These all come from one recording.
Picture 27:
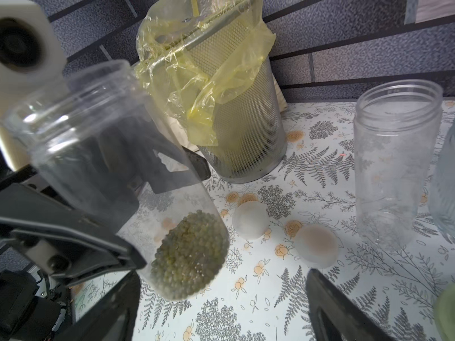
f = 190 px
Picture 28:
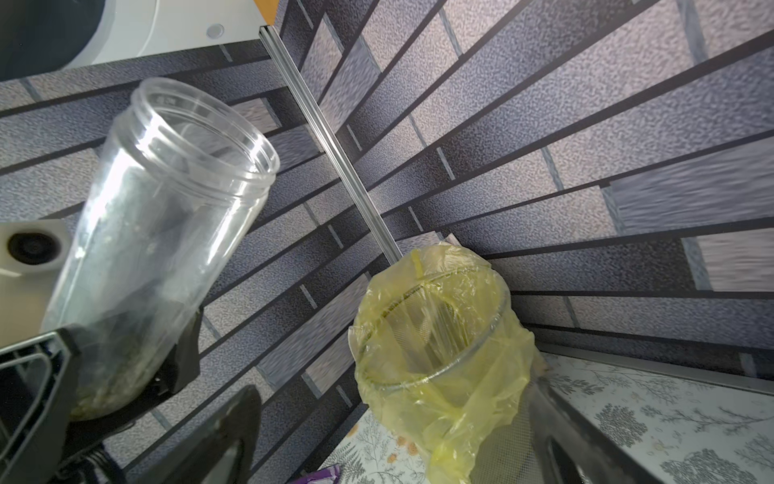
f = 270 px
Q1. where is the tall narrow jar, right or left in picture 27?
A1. right

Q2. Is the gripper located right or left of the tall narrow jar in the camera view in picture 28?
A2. right

